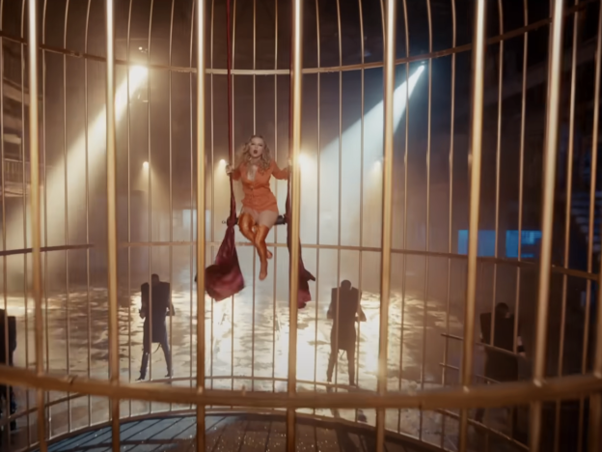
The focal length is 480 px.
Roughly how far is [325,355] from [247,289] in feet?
16.3

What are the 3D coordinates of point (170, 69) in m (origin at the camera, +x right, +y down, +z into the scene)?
(-0.90, -1.07, 3.22)

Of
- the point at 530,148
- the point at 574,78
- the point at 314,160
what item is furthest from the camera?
the point at 314,160

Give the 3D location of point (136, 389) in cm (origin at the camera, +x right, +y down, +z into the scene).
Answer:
(-33, 33, 93)

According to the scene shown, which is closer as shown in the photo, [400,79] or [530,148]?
[530,148]

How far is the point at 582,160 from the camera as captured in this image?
524 cm

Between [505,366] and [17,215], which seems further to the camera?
[17,215]

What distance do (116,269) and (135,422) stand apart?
2.70 meters

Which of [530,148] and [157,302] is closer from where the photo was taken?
[157,302]

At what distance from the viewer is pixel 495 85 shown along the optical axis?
8.33 metres

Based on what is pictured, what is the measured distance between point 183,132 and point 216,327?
6731 millimetres

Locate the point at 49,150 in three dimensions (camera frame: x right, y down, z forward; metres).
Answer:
(-5.80, -1.75, 10.57)

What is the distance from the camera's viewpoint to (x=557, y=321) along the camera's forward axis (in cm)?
534

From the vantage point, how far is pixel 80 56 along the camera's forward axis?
9.76 ft

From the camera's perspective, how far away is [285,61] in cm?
1063

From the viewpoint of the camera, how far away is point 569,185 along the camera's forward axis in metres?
2.22

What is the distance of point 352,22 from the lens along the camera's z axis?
1008 centimetres

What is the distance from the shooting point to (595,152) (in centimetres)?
240

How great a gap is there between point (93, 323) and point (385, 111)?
21.3 feet

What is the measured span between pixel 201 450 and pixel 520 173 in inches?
88.2

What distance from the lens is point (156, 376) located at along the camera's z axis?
14.2 ft

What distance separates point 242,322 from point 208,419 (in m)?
3.57

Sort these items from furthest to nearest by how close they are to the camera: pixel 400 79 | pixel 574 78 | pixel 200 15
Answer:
1. pixel 400 79
2. pixel 574 78
3. pixel 200 15
